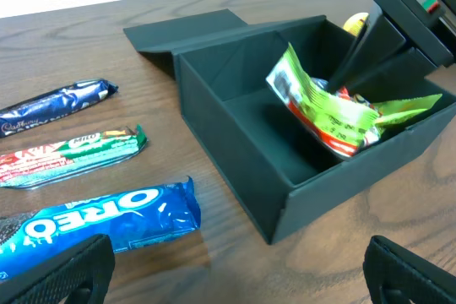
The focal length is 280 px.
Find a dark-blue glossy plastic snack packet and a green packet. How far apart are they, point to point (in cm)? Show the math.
Dark-blue glossy plastic snack packet: pixel (51, 105), depth ≈ 28.9 cm
Green packet: pixel (42, 165), depth ≈ 23.7 cm
Gap across the image ≈ 6.7 cm
Depth gap = 28.9 − 23.7 = 5.2 cm
Distance = √(gap across the image² + depth gap²) = √(6.7² + 5.2²) = 8.5 cm
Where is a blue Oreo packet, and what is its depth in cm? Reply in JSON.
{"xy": [145, 215], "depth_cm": 19.8}
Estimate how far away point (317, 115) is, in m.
0.227
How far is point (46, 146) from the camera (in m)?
0.243
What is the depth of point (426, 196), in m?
0.266
